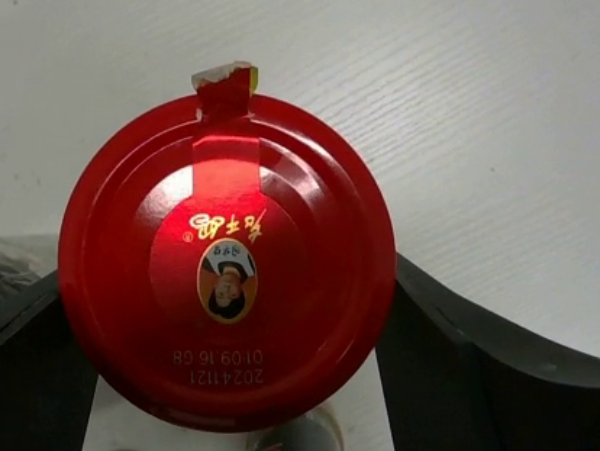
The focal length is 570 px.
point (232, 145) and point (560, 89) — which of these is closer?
point (232, 145)

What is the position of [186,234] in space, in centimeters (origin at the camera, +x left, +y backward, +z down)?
(2.1, -10.6, 0.2)

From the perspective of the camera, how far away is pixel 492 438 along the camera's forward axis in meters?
0.080

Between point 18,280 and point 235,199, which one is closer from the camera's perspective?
point 235,199

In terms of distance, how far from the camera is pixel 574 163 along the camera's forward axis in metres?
0.246

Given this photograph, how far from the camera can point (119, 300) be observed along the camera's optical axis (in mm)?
104

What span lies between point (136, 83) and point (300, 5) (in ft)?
0.263

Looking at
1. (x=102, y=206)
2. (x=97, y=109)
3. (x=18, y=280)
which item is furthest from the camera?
(x=97, y=109)

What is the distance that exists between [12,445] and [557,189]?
8.82 inches

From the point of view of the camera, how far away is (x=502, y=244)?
24.6cm

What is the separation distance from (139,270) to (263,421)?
0.119ft

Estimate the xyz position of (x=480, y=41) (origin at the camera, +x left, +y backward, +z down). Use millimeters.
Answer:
(-77, -246, -79)

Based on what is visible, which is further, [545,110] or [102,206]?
[545,110]

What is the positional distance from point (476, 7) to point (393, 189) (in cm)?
8.7

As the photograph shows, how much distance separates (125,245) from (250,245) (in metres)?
0.023

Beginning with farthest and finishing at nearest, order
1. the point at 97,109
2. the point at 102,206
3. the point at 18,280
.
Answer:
the point at 97,109, the point at 18,280, the point at 102,206

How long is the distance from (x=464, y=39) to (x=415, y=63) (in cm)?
2.3

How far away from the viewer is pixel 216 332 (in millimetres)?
105

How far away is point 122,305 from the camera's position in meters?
0.104

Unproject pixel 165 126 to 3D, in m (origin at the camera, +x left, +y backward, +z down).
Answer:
(0.026, -0.107, -0.019)

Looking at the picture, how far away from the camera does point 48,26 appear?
24.5 centimetres

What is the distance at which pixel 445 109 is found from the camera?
246 millimetres

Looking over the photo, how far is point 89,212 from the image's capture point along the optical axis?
10.6 cm
